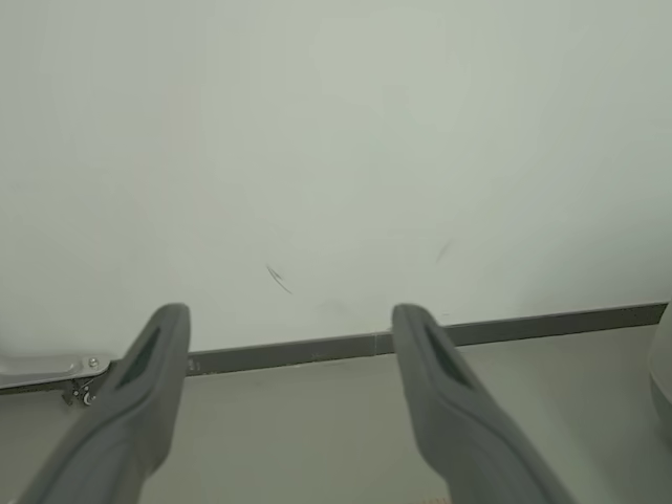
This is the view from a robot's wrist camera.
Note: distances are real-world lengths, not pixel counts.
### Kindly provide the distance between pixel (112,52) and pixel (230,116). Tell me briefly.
0.170 m or so.

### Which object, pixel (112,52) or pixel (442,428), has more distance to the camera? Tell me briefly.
Pixel (112,52).

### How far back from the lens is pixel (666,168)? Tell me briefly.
Maybe 0.861 m.

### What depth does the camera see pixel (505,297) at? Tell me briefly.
It's 0.938 m away.

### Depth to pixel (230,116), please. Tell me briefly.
It's 0.720 m away.

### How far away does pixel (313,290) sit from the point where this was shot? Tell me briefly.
Roughly 0.872 m from the viewpoint.

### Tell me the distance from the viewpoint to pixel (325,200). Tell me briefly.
That's 0.800 m.

